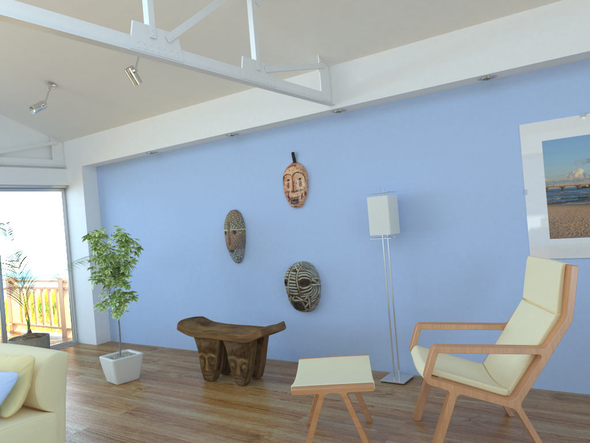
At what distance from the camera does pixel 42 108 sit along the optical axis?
5006 mm

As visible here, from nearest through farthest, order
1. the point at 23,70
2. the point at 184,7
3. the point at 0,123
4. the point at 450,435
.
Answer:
the point at 450,435 < the point at 184,7 < the point at 23,70 < the point at 0,123

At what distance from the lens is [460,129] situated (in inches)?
150

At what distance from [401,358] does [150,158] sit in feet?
11.6

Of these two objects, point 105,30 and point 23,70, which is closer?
point 105,30

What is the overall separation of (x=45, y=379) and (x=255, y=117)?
2.74 metres

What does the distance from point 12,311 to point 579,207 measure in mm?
5837

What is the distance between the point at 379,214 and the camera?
3.94 meters

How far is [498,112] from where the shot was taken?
364 centimetres

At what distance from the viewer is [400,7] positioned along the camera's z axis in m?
3.45

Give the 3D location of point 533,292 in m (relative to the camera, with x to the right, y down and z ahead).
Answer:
(1.39, 0.42, 2.98)

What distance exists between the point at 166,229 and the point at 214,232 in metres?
0.74

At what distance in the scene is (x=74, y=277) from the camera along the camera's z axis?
649cm

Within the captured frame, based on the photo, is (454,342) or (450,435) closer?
(450,435)

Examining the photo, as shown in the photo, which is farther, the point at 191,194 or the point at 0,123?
the point at 0,123

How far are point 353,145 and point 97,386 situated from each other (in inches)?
121

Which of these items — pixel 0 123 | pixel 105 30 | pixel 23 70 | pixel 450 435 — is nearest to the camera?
pixel 105 30

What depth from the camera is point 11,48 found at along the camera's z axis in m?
4.56

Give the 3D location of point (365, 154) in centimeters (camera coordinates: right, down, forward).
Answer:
(58, -56, 426)

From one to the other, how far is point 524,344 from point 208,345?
259 centimetres

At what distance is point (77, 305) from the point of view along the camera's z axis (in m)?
6.47

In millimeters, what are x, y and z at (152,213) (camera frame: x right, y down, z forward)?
(-1626, -96, 5851)

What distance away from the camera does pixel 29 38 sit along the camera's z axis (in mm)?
4381
